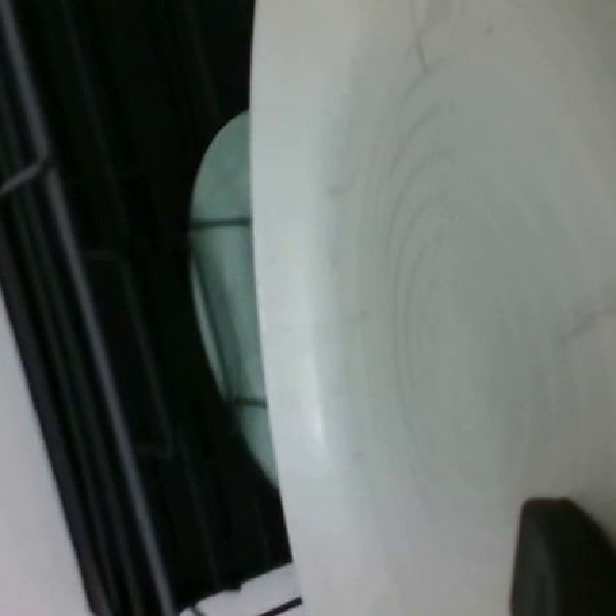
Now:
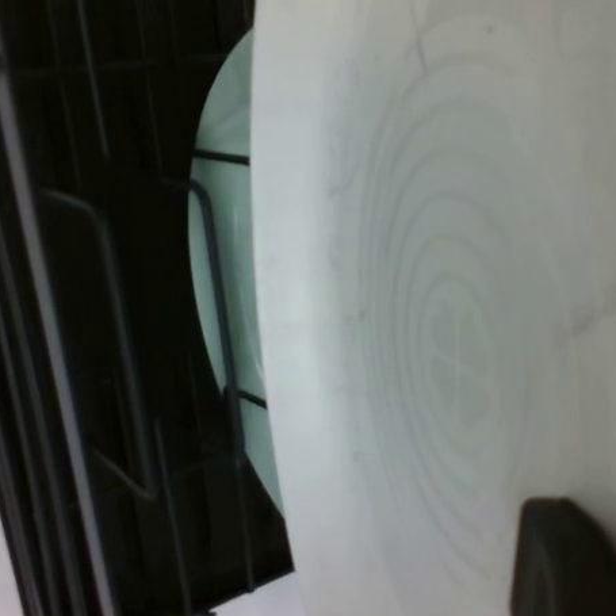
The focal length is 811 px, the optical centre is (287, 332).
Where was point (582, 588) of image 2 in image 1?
on the gripper
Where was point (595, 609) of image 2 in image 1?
on the gripper
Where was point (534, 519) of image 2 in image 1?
on the gripper
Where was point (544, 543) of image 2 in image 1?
on the gripper
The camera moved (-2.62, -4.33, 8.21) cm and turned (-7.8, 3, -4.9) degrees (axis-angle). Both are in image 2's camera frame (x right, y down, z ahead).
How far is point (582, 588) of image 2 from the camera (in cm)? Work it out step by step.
Same point in image 1: it moves with the camera, so can't triangulate
Depth by eye ~ 8.8 cm
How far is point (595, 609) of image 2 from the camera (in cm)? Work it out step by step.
Same point in image 1: it moves with the camera, so can't triangulate
Depth by eye ~ 8.4 cm
